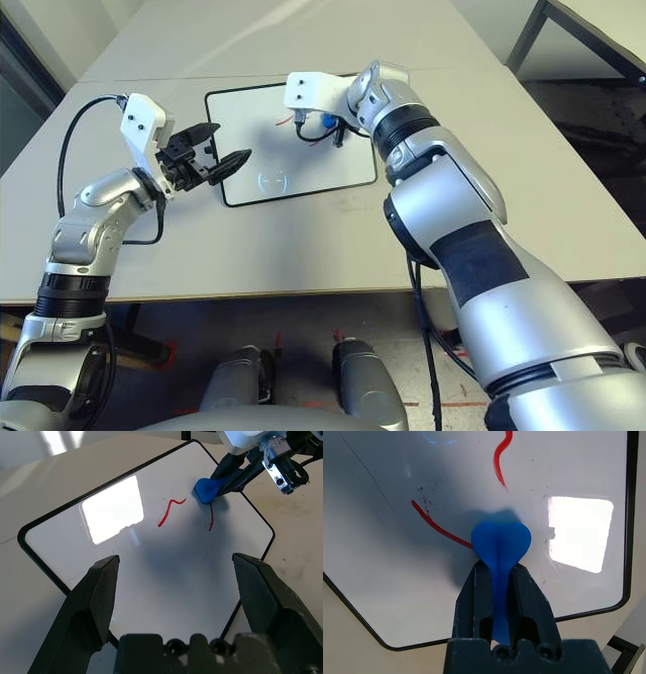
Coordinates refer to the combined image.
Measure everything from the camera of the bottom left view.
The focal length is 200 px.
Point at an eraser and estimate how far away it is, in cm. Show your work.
Location: (207, 489)
Opposite edges: (199, 479), (217, 491)
Apparent size = √((217 - 199)² + (491 - 479)²) = 22 px
True size ≈ 3.1 cm
Distance from the camera = focal length × true size / apparent size = 200 × 3.1 / 22 = 28.2 cm
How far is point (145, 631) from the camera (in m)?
0.187
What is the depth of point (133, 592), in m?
0.196
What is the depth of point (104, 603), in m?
0.092
